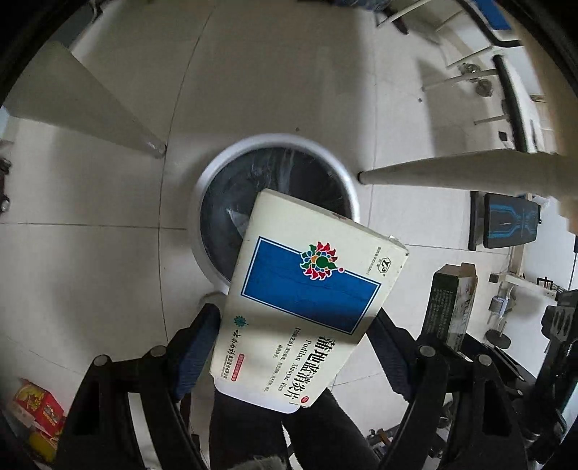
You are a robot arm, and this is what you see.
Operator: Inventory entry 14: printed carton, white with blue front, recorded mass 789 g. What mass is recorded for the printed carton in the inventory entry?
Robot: 789 g
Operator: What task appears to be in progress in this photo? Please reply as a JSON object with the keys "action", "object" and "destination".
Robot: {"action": "drop", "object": "white and blue box", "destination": "bin"}
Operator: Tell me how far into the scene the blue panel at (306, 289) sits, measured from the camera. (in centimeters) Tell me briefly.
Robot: Maybe 9.7cm.
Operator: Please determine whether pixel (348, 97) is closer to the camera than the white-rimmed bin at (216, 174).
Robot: no
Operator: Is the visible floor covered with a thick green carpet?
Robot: No, the floor is covered with pale tiles.
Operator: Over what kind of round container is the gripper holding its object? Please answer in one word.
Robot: Bin
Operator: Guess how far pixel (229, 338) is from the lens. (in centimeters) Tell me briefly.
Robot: Maybe 10.9cm.
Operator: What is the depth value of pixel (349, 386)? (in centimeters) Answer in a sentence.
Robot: I'd estimate 79.8cm.
